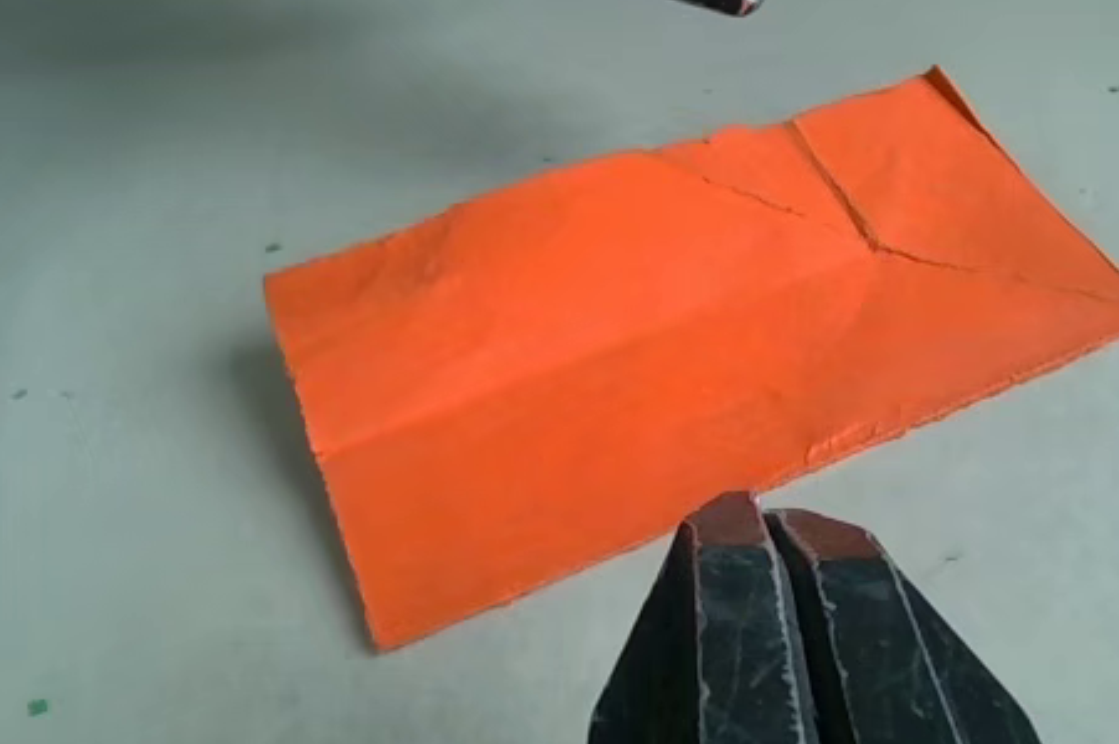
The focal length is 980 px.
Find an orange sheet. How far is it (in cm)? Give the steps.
Position in the image: (628, 336)
Endpoints: (320, 465), (1028, 183)
Apparent size = √((1028 - 320)² + (465 - 183)²) = 762 px
Actual size ≈ 14.7 cm
Distance = focal length · actual size / apparent size = 980 · 14.7 / 762 = 18.9 cm
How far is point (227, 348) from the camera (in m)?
0.19
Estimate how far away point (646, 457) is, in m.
0.17
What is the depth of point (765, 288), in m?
0.18
